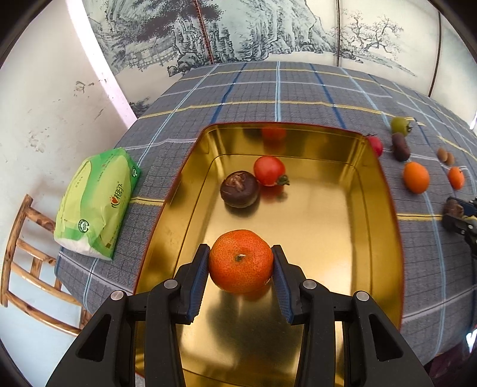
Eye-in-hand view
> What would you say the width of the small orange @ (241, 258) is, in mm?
36 mm
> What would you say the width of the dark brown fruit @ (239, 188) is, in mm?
36 mm
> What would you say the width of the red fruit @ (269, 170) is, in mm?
30 mm
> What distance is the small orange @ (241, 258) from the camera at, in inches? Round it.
4 in
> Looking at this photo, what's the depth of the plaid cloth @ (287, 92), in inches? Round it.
12 in
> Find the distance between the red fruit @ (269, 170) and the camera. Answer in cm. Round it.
17 cm
